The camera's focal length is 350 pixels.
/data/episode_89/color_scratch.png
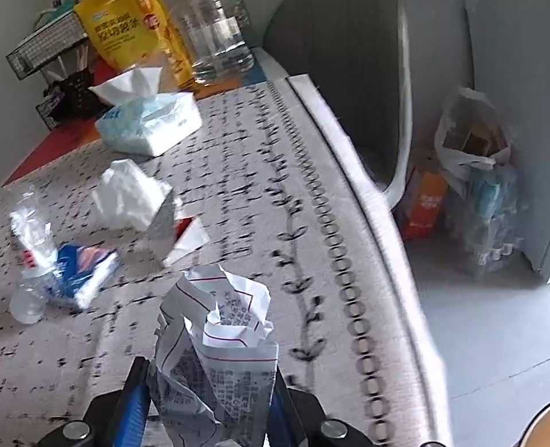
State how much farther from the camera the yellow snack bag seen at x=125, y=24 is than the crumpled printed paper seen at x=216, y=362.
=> about 21.6 inches
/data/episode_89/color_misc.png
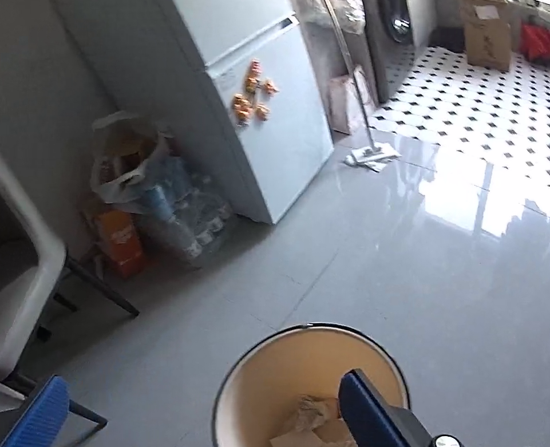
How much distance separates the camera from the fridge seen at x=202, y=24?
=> about 29.7 inches
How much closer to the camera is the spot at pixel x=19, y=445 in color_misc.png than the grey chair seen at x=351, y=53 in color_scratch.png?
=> 29.5 inches
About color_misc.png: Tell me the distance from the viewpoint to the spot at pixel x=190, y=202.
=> about 42.7 inches
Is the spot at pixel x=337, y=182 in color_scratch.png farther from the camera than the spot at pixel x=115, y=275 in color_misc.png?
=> no
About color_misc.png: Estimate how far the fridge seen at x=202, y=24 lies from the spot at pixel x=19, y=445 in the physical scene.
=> about 35.1 inches
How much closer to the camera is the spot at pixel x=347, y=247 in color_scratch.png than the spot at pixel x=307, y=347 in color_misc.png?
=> 9.4 inches
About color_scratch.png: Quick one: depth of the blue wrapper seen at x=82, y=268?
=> about 10.1 inches
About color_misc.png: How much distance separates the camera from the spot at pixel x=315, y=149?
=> about 50.2 inches
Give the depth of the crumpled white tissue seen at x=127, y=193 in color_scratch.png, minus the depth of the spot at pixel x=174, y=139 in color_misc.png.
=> -32.8 inches
